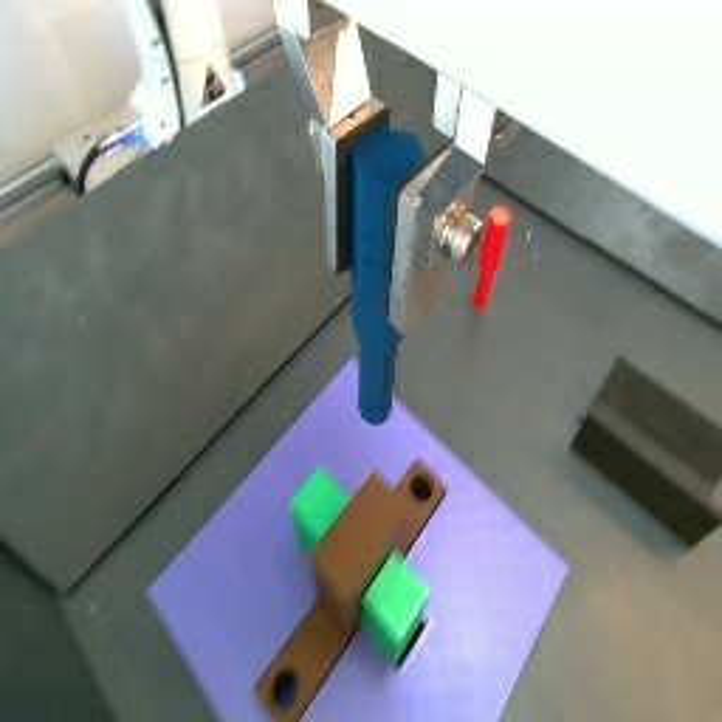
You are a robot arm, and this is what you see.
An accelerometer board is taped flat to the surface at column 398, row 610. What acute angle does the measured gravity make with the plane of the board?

Approx. 89 degrees.

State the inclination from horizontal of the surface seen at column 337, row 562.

Approx. 1 degree.

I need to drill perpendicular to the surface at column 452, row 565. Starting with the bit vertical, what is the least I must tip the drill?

Approx. 0 degrees.

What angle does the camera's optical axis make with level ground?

Approx. 51 degrees.

